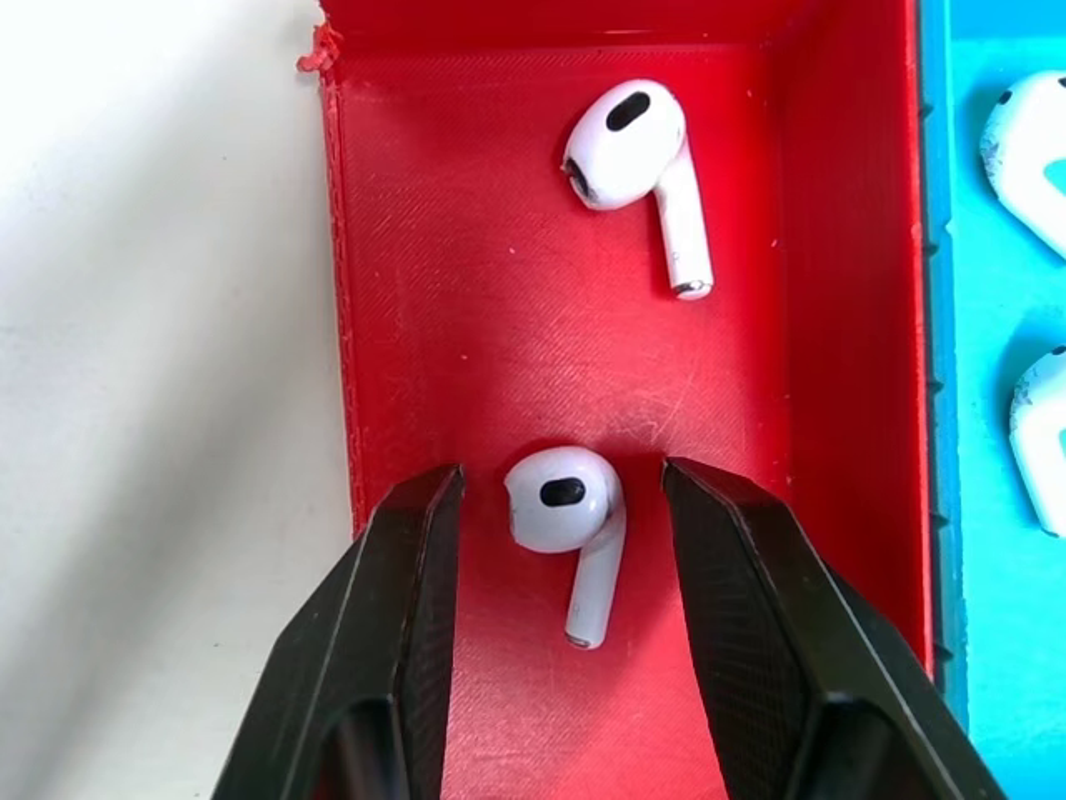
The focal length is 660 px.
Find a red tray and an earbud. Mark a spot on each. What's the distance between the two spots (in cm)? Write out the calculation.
Red tray: pixel (512, 324), depth: about 11.1 cm
Earbud: pixel (627, 149), depth: about 10.0 cm
Offset in the image plane: about 3.1 cm
Depth offset = 11.1 - 10.0 = 1.1 cm
Straight-line distance = sqrt(offset in the image plane^2 + depth offset^2) = sqrt(3.1^2 + 1.1^2) = 3.3 cm
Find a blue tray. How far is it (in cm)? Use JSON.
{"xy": [996, 282], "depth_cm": 11.5}
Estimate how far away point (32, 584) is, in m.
0.114
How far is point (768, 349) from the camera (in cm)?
11.3
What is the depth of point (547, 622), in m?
0.111
